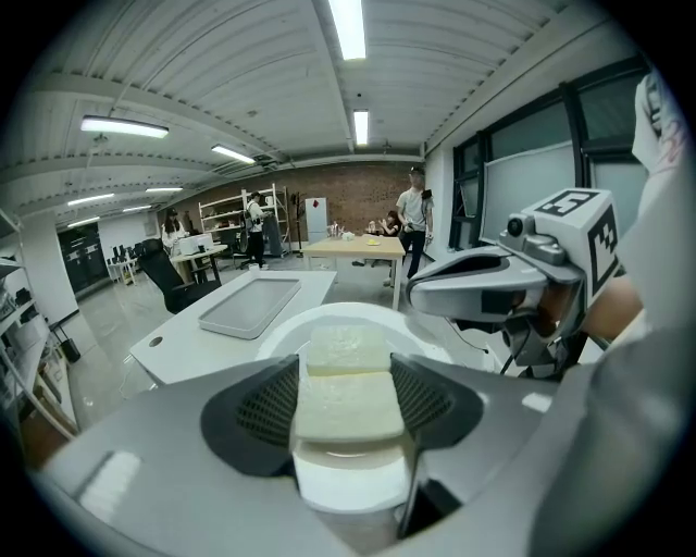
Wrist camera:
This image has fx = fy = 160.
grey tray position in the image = [252, 306]
